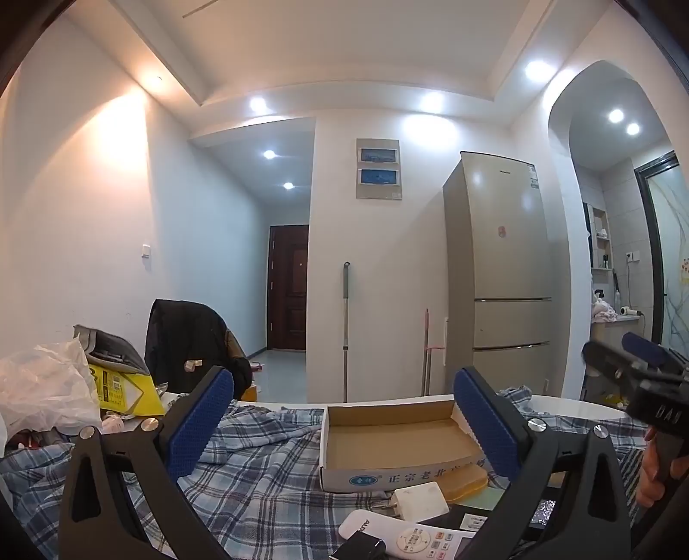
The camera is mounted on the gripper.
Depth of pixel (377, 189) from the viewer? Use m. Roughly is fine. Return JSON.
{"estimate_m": 1.76}

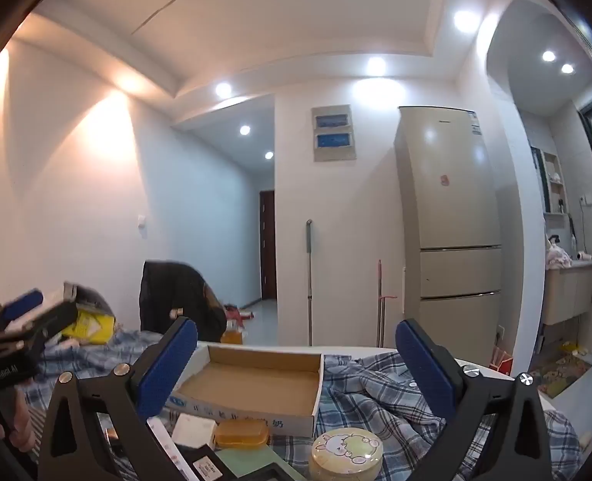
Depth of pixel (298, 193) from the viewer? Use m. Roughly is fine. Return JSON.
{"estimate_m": 1.77}

